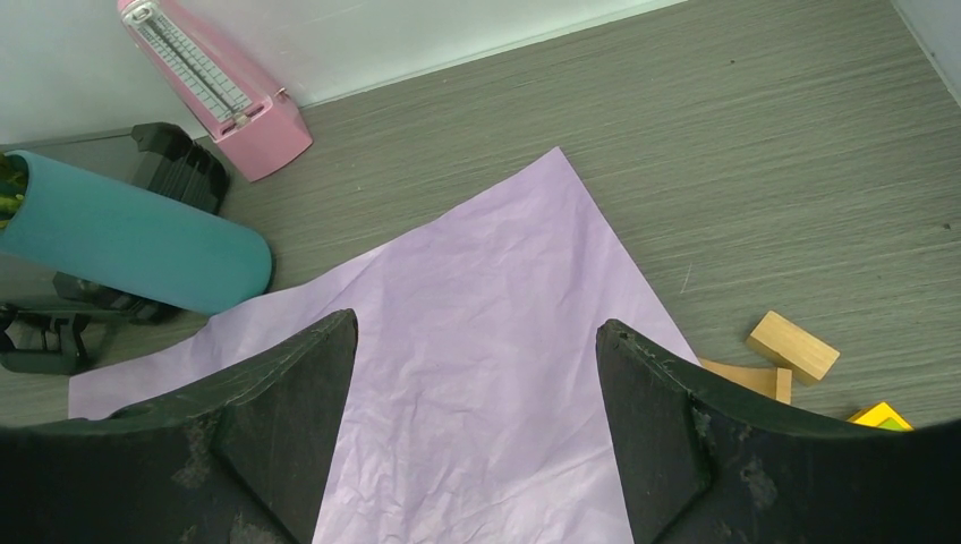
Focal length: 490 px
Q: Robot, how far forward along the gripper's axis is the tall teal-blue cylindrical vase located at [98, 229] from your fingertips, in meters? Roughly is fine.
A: 0.18 meters
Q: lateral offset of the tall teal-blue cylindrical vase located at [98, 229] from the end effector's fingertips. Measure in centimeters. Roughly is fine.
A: 29 centimeters left
